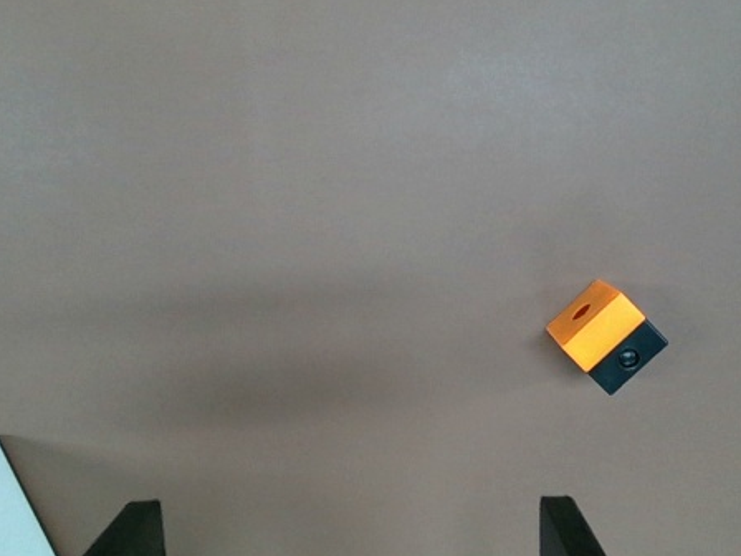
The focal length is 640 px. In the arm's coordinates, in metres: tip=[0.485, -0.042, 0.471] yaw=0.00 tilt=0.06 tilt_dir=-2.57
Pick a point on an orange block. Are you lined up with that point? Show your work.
Orange block: at (601, 316)
Where the gripper would land: (404, 262)
Gap right in the image ~ 0.173 m
Gap up in the image ~ -0.038 m
Image right, in the arm's axes = (cos(yaw), sin(yaw)) = (cos(0.00), sin(0.00)) = (1.000, 0.000)
Image up, in the arm's axes = (-sin(yaw), cos(yaw)) = (0.000, 1.000)
Move = gap right * image right + gap up * image up = 0.173 * (1.000, 0.000) + (-0.038) * (0.000, 1.000) = (0.173, -0.038) m
Target = tip + move = (0.485, -0.042) + (0.173, -0.038) = (0.658, -0.080) m
Length of the move = sqrt(0.173**2 + (-0.038)**2) = 0.177 m
Lined up (within 0.02 m)? 0.177 >= 0.02, so no
